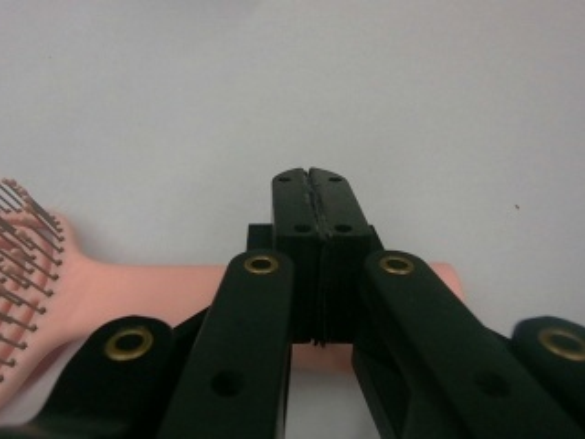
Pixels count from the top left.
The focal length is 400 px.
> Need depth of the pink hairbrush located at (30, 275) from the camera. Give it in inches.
about 5.0 in
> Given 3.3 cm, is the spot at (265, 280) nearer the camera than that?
nope
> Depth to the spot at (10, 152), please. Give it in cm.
about 16.7 cm
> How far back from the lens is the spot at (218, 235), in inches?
about 5.5 in
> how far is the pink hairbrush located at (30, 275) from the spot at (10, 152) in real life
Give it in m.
about 0.072 m
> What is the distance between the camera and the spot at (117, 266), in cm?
about 11.3 cm
